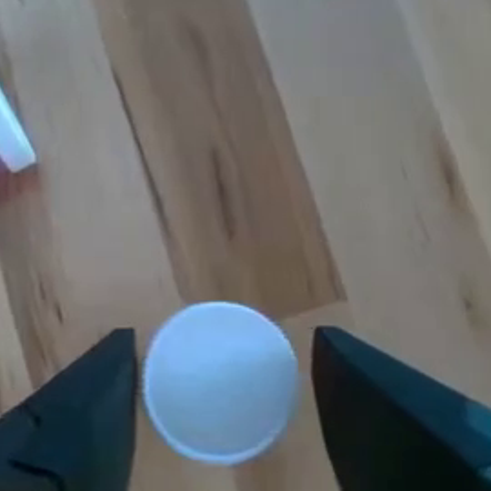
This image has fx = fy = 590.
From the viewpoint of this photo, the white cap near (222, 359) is 10 centimeters away.
